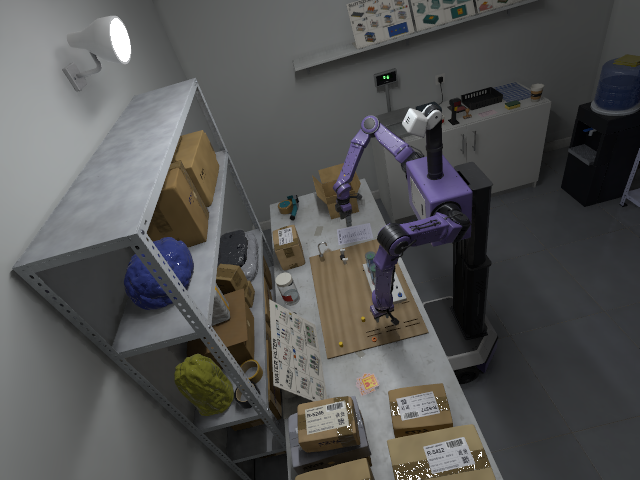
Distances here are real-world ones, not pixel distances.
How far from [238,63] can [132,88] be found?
46.91 inches

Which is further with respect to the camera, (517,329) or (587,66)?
(587,66)

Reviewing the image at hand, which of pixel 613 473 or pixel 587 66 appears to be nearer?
pixel 613 473

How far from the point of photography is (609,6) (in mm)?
2947

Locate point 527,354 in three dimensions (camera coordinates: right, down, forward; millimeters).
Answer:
(1252, 691, 2279)

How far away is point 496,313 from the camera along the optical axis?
253.0cm

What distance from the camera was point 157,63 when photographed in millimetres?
2289

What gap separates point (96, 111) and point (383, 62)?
7.312 ft

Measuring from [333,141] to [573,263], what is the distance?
2080 mm

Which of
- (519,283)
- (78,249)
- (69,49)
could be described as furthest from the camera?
(519,283)

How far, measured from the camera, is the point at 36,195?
40.74 inches

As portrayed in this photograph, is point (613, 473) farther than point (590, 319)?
No

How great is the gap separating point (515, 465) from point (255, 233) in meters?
1.865

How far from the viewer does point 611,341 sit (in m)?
2.222

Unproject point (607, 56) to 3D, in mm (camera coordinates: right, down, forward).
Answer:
(2380, -1519, 3126)

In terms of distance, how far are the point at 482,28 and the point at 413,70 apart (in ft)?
1.911

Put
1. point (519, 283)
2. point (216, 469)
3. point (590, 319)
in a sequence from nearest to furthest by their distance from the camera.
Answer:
point (216, 469) → point (590, 319) → point (519, 283)

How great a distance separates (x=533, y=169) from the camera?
3214 millimetres

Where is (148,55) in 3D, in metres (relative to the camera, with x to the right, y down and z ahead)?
(-0.987, -1.062, 2.175)

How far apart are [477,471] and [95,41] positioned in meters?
1.785

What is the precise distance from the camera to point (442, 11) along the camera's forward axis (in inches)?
104.37

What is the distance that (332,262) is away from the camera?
215.1 centimetres

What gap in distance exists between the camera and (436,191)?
1.493 metres
